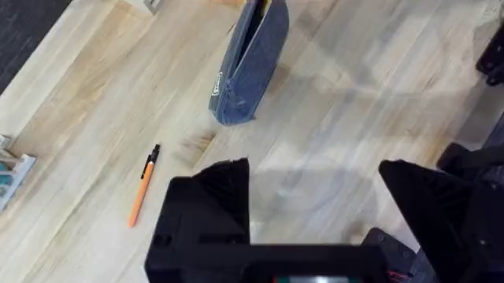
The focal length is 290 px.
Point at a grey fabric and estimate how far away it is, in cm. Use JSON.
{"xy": [244, 75], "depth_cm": 41.0}
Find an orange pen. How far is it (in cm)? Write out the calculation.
Location: (153, 157)
Opposite edges: (129, 226), (156, 144)
Size in pixels = √((156 − 129)² + (226 − 144)²) = 86 px
Real size ≈ 14.4 cm
Depth = focal length × real size / size in pixels = 290 × 14.4 / 86 = 48.6 cm
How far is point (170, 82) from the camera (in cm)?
51.5
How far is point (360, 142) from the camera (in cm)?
45.8
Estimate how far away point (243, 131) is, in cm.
48.4
